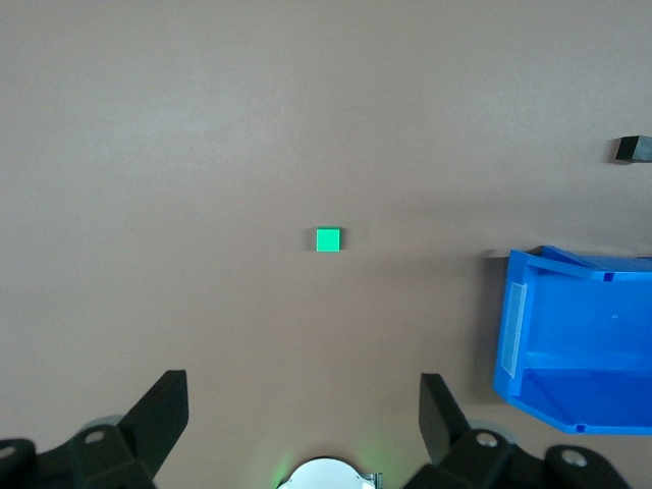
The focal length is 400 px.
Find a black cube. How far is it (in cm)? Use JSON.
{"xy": [633, 149], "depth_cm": 58.9}
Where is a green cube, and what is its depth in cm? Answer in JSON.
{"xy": [327, 240], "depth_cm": 62.3}
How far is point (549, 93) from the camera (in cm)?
60.5
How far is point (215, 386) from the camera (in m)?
0.70
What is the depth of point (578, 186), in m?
0.63
